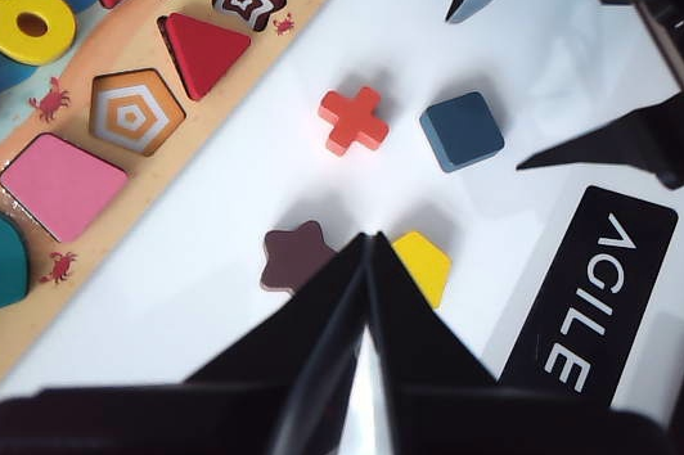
Q: How far should the jaws open to grab the cube?
A: Just about 4.0 centimetres.
Q: Of the pink square and the cube, which one is farther from the camera?
A: The cube, it's more distant.
Q: What's the distance from my viewpoint to the tan puzzle board?
A: Depth: 27.2 centimetres.
